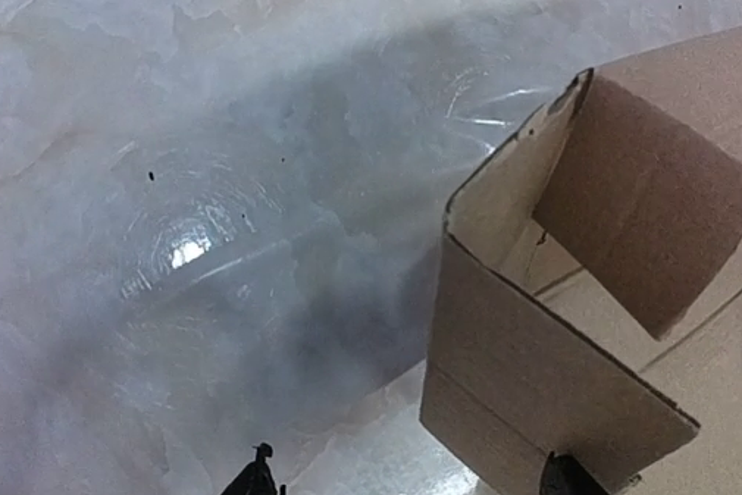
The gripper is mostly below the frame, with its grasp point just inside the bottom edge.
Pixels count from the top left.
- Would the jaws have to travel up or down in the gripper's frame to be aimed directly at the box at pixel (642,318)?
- up
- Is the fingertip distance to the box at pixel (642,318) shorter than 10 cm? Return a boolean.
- true
